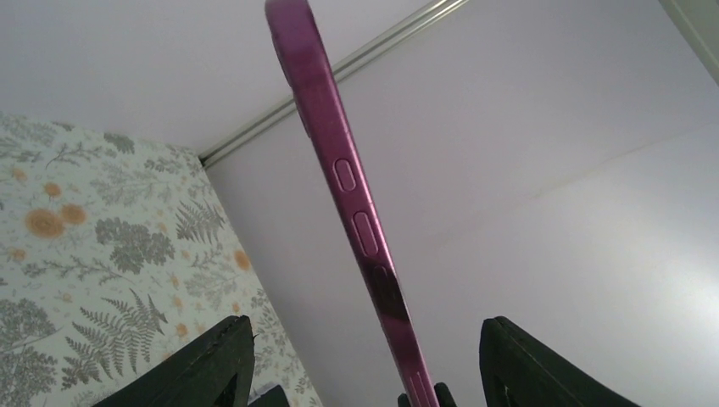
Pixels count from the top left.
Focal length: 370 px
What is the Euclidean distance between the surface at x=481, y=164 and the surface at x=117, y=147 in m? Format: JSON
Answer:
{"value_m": 0.660}
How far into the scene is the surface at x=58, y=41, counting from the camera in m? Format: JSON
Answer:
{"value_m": 0.407}
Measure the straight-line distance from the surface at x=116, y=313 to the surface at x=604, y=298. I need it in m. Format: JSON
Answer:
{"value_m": 0.808}
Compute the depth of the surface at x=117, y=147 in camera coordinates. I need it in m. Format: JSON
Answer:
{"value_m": 0.601}
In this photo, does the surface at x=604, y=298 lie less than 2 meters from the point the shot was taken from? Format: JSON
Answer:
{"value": true}
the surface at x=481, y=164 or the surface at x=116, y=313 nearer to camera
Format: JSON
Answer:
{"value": "surface at x=116, y=313"}
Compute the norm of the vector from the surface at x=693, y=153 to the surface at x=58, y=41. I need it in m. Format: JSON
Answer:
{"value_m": 0.973}
